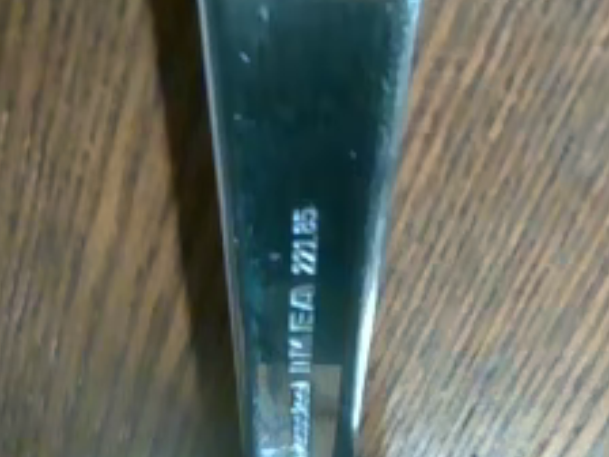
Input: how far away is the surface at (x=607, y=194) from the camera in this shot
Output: About 0.077 meters
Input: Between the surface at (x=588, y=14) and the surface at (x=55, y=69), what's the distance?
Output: About 0.043 meters
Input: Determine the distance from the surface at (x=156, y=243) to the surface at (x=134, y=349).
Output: About 0.013 meters
